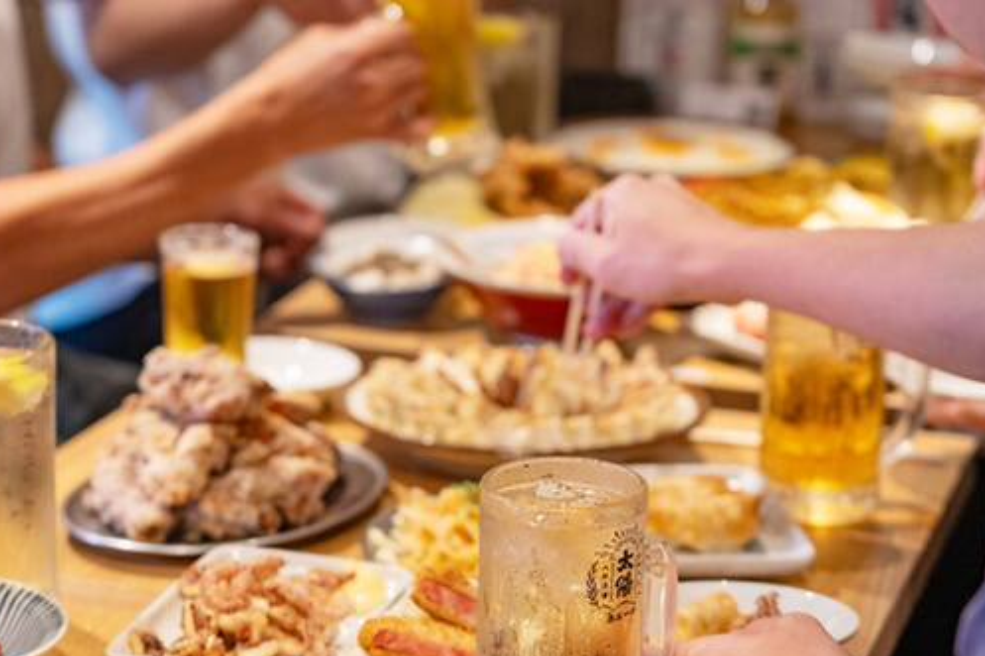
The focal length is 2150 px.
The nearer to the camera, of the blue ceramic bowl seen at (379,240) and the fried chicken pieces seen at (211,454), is the fried chicken pieces.
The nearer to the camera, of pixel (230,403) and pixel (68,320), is pixel (230,403).
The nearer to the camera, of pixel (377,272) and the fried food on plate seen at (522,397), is the fried food on plate seen at (522,397).
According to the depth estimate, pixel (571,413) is 141 centimeters from the camera.
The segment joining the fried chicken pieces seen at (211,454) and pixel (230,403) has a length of 3 centimeters.
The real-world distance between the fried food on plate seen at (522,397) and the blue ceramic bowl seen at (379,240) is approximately 54 centimeters.
